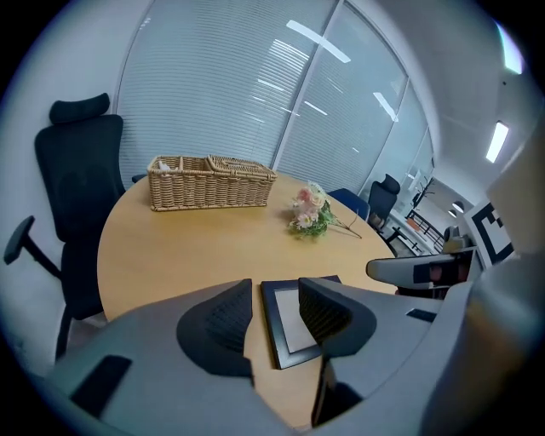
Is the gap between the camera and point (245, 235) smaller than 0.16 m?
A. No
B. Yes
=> A. No
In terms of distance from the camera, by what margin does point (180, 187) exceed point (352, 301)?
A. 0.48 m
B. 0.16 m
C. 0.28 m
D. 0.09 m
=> B. 0.16 m
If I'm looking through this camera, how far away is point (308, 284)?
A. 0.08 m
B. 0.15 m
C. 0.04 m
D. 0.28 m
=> A. 0.08 m
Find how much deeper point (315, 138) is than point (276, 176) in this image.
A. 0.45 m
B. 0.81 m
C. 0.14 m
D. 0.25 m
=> A. 0.45 m
